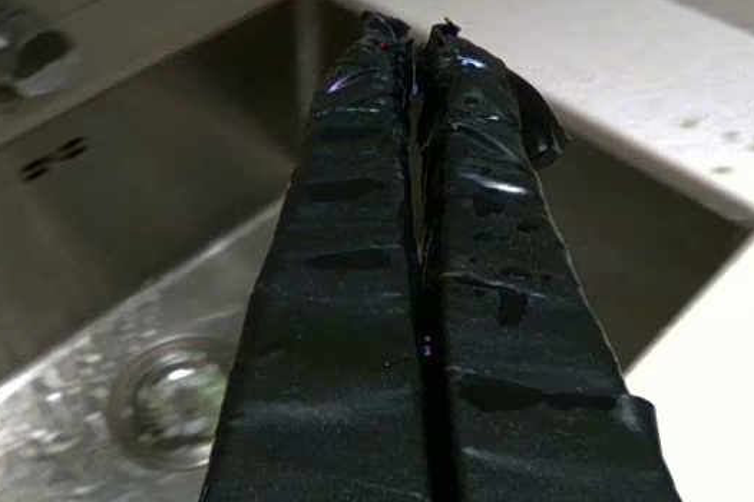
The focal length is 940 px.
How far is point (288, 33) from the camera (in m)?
0.789
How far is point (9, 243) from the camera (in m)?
0.681
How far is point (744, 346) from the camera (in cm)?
48.4
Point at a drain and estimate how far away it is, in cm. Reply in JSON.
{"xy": [169, 386], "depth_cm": 73.4}
